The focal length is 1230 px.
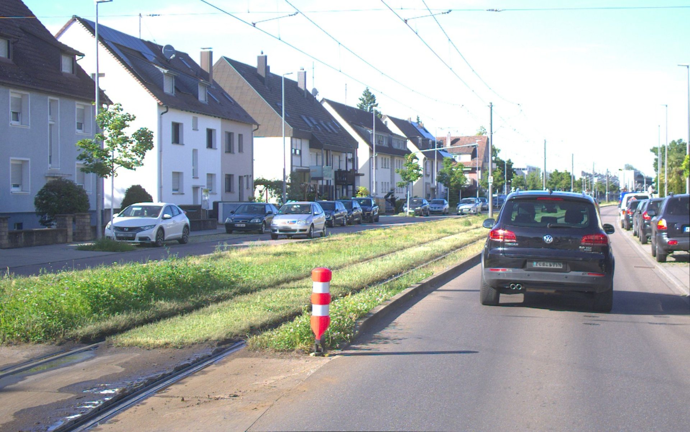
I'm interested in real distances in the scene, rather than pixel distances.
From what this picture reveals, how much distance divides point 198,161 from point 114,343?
203 feet

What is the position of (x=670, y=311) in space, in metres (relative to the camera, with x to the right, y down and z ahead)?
(4.82, 1.46, 18.09)

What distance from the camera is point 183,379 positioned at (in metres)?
10.2

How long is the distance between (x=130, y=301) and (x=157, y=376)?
4.44 metres

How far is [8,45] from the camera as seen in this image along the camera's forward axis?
52.0 m

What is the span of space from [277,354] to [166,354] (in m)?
1.06

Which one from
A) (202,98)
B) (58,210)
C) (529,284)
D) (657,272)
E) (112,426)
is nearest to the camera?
(112,426)

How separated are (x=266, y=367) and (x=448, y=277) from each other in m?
11.6

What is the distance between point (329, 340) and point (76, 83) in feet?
156

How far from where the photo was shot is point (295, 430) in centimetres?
808

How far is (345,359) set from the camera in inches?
454

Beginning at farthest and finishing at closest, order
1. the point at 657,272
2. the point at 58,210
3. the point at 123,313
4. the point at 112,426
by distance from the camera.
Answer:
1. the point at 58,210
2. the point at 657,272
3. the point at 123,313
4. the point at 112,426

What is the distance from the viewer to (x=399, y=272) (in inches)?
931

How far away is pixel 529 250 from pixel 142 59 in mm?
57167

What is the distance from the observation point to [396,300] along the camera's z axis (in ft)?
54.7

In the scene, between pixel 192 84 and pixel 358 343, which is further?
pixel 192 84

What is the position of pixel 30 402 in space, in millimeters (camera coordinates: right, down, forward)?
(-2270, 1376, 8951)

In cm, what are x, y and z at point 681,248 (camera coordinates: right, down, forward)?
(814, 89, 2956)

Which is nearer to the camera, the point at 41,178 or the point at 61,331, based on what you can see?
the point at 61,331

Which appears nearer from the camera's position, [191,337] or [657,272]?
[191,337]

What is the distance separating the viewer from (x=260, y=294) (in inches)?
737

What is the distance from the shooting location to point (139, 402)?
9.09 m

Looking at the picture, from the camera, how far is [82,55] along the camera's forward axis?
194 feet
